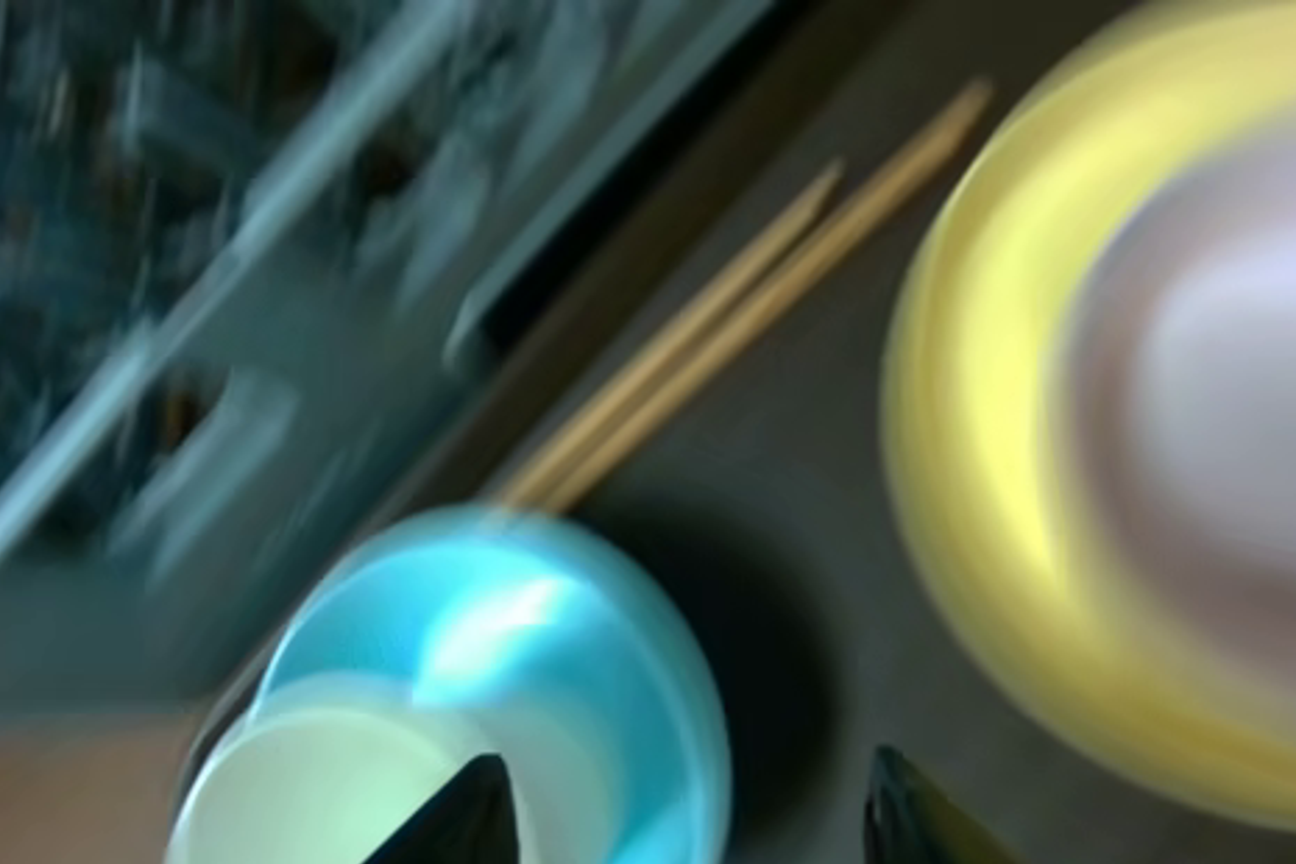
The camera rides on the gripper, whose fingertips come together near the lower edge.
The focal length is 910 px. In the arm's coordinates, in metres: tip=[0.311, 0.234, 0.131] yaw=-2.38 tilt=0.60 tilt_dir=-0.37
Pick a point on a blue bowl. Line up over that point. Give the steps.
Blue bowl: pixel (486, 603)
Where the gripper would land: (830, 693)
Offset right in the picture: about -0.080 m
Offset up in the picture: about 0.023 m
Picture right, in the arm's axes = (cos(yaw), sin(yaw)) = (cos(-2.38), sin(-2.38)) = (-0.724, -0.690)
Picture up, in the arm's axes = (-sin(yaw), cos(yaw)) = (0.690, -0.724)
Move = offset right * picture right + offset up * picture up = -0.080 * (-0.724, -0.690) + 0.023 * (0.690, -0.724) = (0.074, 0.039) m
Goal = tip + move = (0.311, 0.234) + (0.074, 0.039) = (0.385, 0.273) m
Distance to move = sqrt(0.074^2 + 0.039^2) = 0.084 m
Lined up before moving (within 0.02 m)? 0.084 >= 0.02, so no
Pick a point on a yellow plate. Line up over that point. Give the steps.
Yellow plate: pixel (1202, 71)
Where the gripper would land: (830, 693)
Offset right in the picture: about 0.091 m
Offset up in the picture: about 0.147 m
Picture right, in the arm's axes = (cos(yaw), sin(yaw)) = (cos(-2.38), sin(-2.38)) = (-0.724, -0.690)
Picture up, in the arm's axes = (-sin(yaw), cos(yaw)) = (0.690, -0.724)
Move = offset right * picture right + offset up * picture up = 0.091 * (-0.724, -0.690) + 0.147 * (0.690, -0.724) = (0.036, -0.169) m
Goal = tip + move = (0.311, 0.234) + (0.036, -0.169) = (0.347, 0.065) m
Distance to move = sqrt(0.036^2 + (-0.169)^2) = 0.173 m
Lined up before moving (within 0.02 m)? 0.173 >= 0.02, so no
